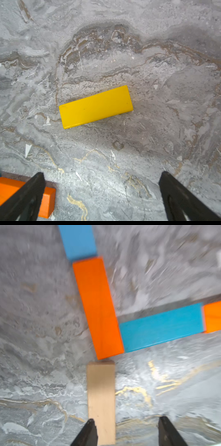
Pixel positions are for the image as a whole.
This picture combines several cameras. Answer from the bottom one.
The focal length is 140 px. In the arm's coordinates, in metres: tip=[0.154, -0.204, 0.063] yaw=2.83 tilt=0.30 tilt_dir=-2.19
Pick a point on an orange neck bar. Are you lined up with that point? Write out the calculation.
Orange neck bar: at (98, 309)
Going straight down, the gripper lands at: (122, 380)
Offset right in the picture: about -0.022 m
Offset up in the picture: about 0.075 m
Picture right, in the arm's axes = (cos(yaw), sin(yaw)) = (cos(2.83), sin(2.83)) = (-0.952, 0.307)
Picture up, in the arm's axes = (-sin(yaw), cos(yaw)) = (-0.307, -0.952)
Move = offset right * picture right + offset up * picture up = -0.022 * (-0.952, 0.307) + 0.075 * (-0.307, -0.952) = (-0.002, -0.078) m
New position = tip + move = (0.154, -0.204) + (-0.002, -0.078) = (0.152, -0.282) m
Length of the move = sqrt((-0.002)^2 + (-0.078)^2) = 0.078 m
Lined up (within 0.02 m)? 0.078 >= 0.02, so no
